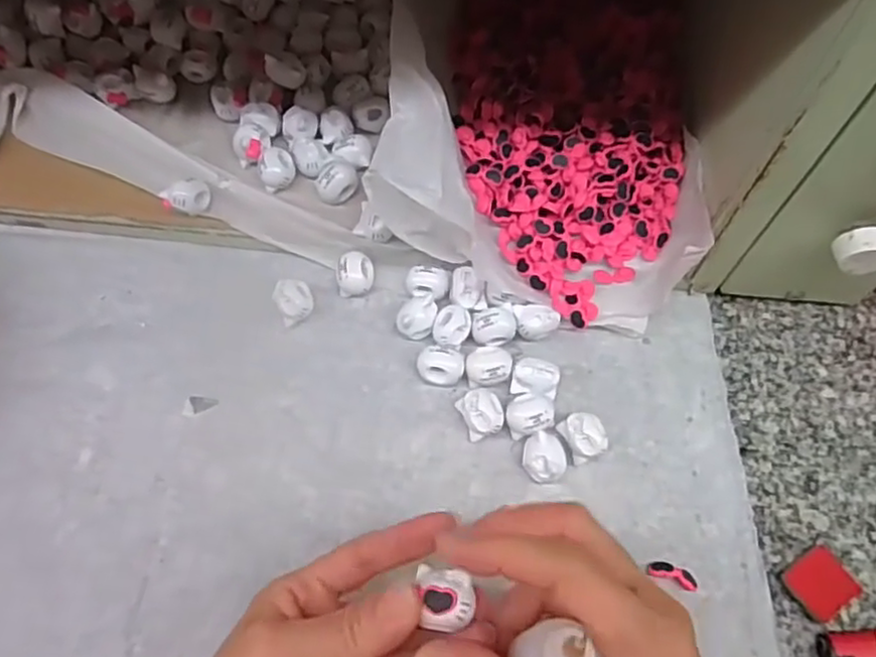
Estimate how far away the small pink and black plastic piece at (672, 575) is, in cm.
33.5
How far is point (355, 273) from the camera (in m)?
0.388
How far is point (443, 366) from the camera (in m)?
0.364
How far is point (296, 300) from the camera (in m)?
0.379
